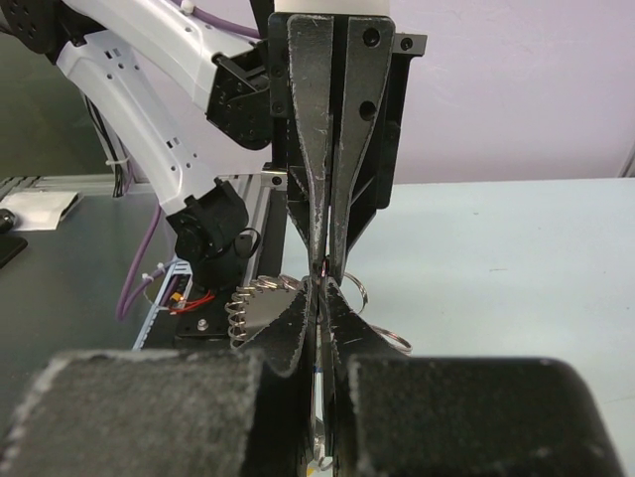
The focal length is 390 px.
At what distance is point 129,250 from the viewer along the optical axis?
0.623 meters

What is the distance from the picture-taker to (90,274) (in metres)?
0.581

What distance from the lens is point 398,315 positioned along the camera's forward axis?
1.630 feet

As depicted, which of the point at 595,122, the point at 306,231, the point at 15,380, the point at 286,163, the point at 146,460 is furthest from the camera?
the point at 595,122

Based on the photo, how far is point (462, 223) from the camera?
2.106 ft

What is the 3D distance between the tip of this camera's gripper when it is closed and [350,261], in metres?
0.434

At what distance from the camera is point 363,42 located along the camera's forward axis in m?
0.181

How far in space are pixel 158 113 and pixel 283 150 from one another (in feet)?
0.871

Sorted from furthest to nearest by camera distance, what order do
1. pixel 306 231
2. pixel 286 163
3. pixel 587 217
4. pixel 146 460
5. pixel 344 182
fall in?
1. pixel 587 217
2. pixel 286 163
3. pixel 306 231
4. pixel 344 182
5. pixel 146 460

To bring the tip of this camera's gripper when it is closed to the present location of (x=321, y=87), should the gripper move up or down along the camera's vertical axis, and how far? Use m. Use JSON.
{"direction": "up", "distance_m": 0.088}

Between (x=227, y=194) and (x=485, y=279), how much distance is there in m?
0.366

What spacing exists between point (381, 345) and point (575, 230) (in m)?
0.662

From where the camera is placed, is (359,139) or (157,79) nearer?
(359,139)

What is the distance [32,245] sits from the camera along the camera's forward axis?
2.114 feet

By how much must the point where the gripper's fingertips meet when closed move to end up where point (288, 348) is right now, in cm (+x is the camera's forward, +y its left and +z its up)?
(-6.9, 0.6, -0.6)

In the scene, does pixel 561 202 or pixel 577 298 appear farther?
pixel 561 202

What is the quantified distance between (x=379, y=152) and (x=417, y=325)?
32.4 centimetres

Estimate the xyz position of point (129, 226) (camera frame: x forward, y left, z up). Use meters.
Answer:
(0.676, 0.337, 0.025)

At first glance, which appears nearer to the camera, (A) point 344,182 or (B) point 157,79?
(A) point 344,182

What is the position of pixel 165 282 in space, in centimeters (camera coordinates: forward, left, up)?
(56.0, 22.7, -6.1)

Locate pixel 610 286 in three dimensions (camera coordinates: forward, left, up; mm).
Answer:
(517, -389, -62)

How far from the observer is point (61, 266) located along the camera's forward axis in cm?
59.9

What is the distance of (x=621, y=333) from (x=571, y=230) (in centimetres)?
20.4

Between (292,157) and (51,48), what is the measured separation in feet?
1.072

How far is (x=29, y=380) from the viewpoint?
1.456 ft

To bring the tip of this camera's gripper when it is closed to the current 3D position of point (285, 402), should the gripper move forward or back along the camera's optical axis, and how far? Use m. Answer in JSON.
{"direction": "back", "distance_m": 0.103}

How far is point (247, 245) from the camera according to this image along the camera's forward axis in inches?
22.89
